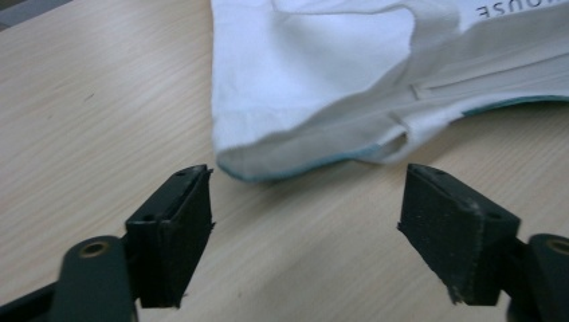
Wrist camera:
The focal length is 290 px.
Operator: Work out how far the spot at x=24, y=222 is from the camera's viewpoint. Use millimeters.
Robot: 183 millimetres
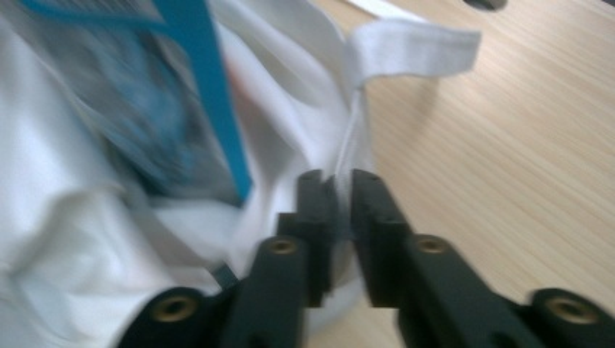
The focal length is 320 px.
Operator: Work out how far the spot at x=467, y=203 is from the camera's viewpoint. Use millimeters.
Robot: 222 millimetres
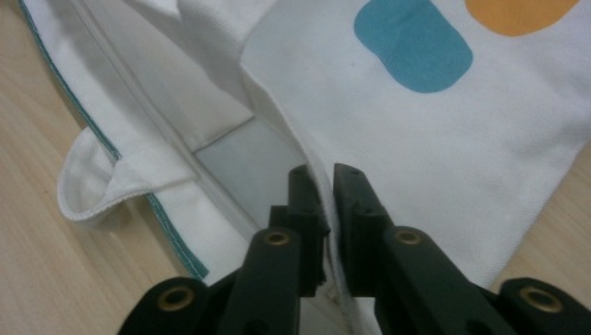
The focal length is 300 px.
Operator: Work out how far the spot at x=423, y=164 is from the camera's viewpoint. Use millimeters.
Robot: 170 millimetres
